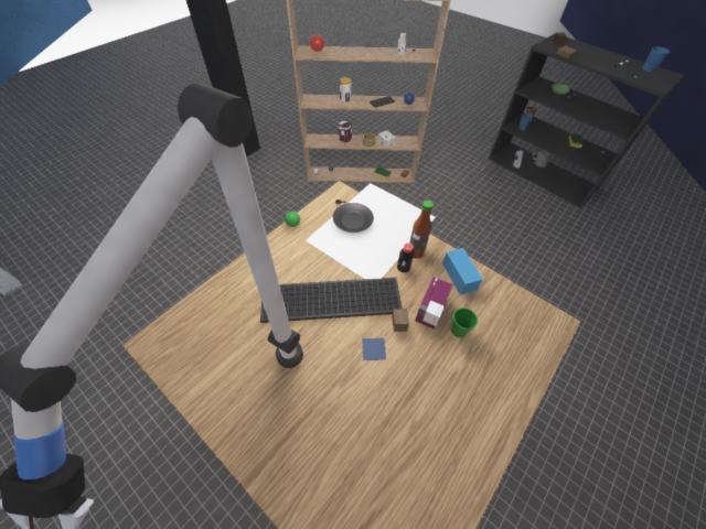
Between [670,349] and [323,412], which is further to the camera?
[670,349]

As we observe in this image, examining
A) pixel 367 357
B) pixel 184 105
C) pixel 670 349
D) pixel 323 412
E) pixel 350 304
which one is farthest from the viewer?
pixel 670 349

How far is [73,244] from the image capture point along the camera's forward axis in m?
2.243

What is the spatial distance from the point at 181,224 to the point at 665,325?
9.835 ft

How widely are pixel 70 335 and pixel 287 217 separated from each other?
890 mm

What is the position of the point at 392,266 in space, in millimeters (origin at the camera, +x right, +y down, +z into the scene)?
(134, 6, 1193)

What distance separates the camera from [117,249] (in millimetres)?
397

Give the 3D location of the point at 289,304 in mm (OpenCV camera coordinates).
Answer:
(-196, 124, 1079)

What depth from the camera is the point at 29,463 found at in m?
0.419

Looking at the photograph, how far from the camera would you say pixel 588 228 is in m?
2.388

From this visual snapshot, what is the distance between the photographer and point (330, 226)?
4.244 ft

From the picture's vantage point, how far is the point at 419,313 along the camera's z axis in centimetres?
102.6

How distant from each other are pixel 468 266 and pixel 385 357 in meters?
0.397

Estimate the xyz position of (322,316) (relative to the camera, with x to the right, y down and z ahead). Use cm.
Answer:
(-9.2, 15.9, 106.0)

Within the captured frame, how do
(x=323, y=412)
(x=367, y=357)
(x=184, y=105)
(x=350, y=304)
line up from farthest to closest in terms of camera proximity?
(x=350, y=304), (x=367, y=357), (x=323, y=412), (x=184, y=105)

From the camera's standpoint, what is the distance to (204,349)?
1.006 m

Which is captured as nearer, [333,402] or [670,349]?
[333,402]

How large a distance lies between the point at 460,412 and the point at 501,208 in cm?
192.2

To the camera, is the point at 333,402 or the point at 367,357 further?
the point at 367,357

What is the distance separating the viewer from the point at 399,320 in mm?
1017

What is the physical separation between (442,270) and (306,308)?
1.561 ft

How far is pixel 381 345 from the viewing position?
1020 millimetres

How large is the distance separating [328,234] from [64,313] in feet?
3.021
